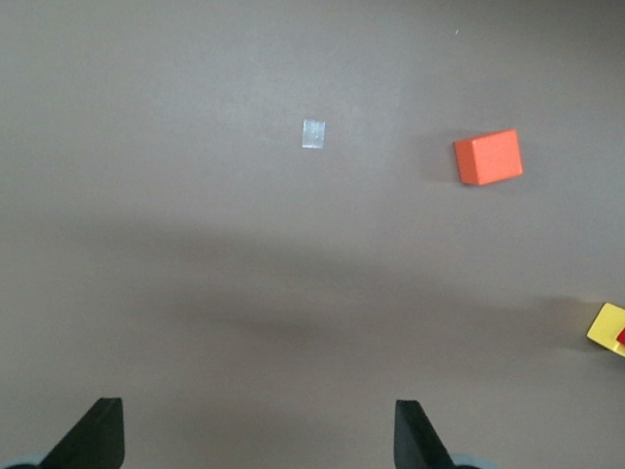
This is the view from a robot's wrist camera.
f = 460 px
Question: Please tell me the depth of the table near (x=260, y=421) as seen from the camera.
A: 57.1 centimeters
B: 34.4 centimeters
Answer: A

Question: Please tell me the depth of the spot at (x=442, y=293) as seen from the camera.
A: 83.3 centimeters
B: 56.8 centimeters
Answer: B

Question: Please tell me the depth of the spot at (x=31, y=130) as seen from the camera.
A: 90.2 centimeters
B: 166.6 centimeters
C: 48.8 centimeters
Answer: C

Question: Please tell me the depth of the spot at (x=545, y=419) as seen from the camera.
A: 61.1 centimeters
B: 37.5 centimeters
Answer: A

Question: Please tell me the depth of the spot at (x=618, y=352) as seen from the camera.
A: 33.3 centimeters
B: 91.6 centimeters
C: 55.2 centimeters
Answer: C

Question: Please tell me the depth of the spot at (x=325, y=158) as seen from the camera.
A: 161.8 centimeters
B: 52.8 centimeters
C: 92.4 centimeters
Answer: B

